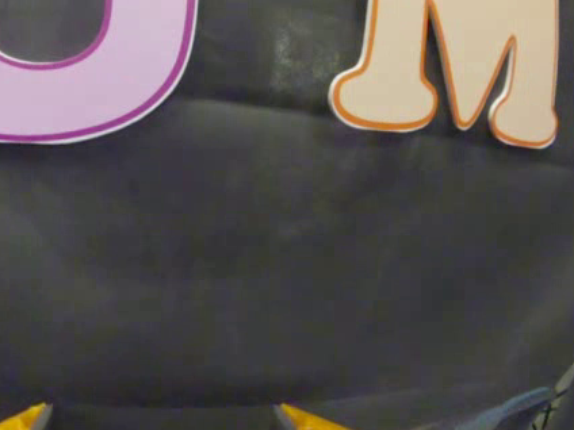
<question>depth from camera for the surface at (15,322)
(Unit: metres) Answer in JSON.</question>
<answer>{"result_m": 0.354}</answer>
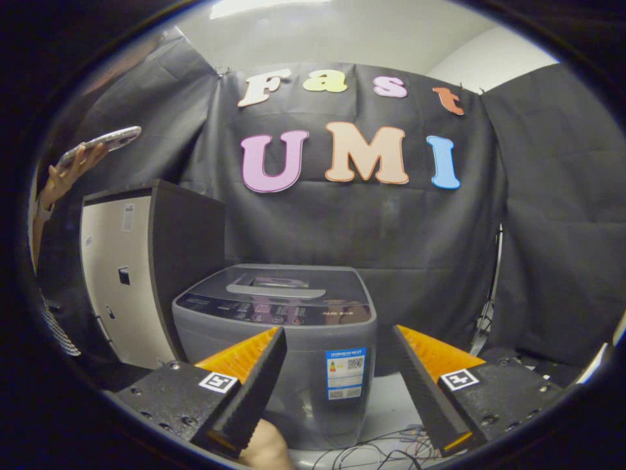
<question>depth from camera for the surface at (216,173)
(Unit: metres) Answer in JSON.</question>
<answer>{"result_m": 0.878}</answer>
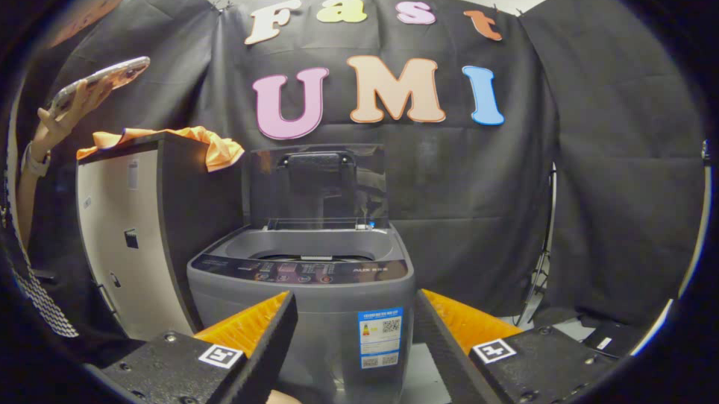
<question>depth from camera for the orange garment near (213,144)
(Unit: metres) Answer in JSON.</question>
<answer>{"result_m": 0.415}</answer>
